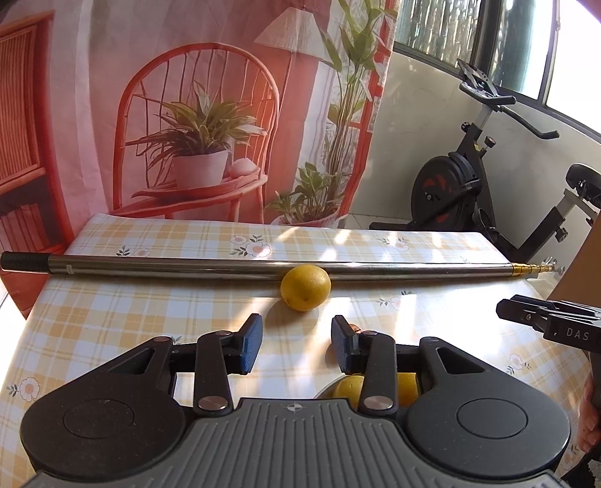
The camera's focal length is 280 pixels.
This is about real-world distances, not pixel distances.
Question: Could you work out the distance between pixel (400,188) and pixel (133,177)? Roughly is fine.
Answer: about 1446 millimeters

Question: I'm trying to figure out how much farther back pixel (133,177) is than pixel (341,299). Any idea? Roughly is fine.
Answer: about 121 millimeters

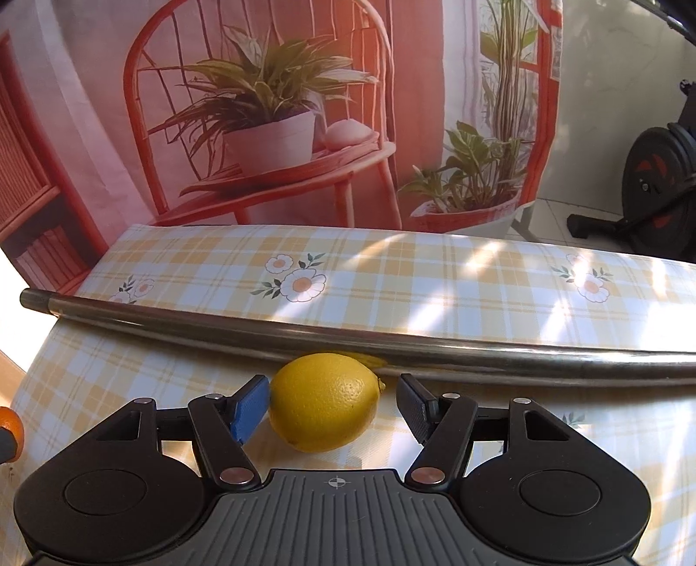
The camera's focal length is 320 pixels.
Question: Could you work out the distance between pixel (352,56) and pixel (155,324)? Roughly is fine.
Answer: about 449 millimeters

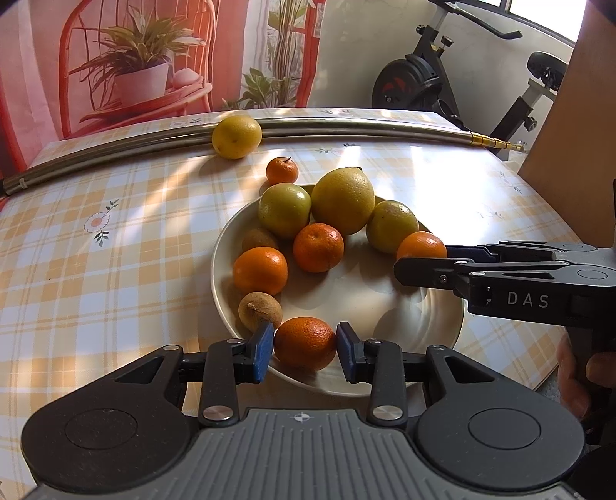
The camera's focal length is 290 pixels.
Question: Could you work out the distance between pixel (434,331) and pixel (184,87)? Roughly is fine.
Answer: about 741 millimeters

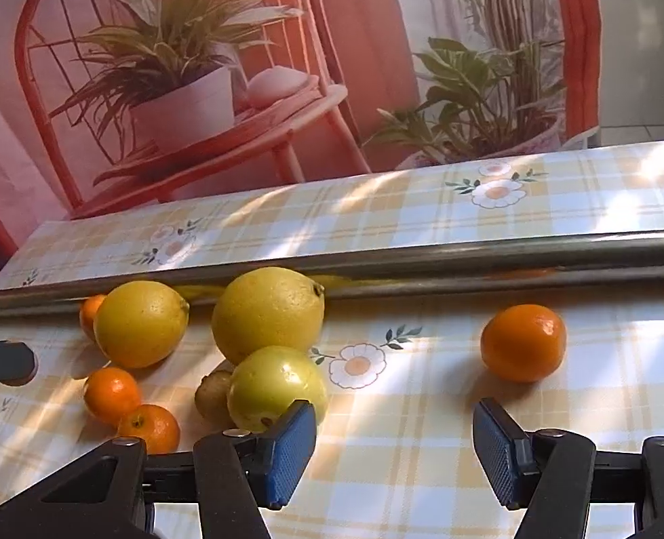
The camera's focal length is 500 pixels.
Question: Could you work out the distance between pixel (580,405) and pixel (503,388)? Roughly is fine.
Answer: about 38 millimeters

